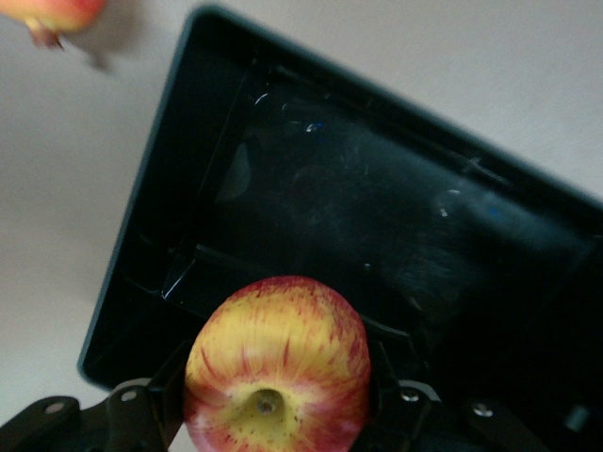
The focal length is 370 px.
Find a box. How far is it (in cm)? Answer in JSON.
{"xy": [377, 207], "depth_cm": 30.7}
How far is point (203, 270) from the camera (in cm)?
33.1
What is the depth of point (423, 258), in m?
0.318
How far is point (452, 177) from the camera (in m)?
0.295
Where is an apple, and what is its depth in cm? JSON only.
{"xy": [278, 368], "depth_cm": 11.5}
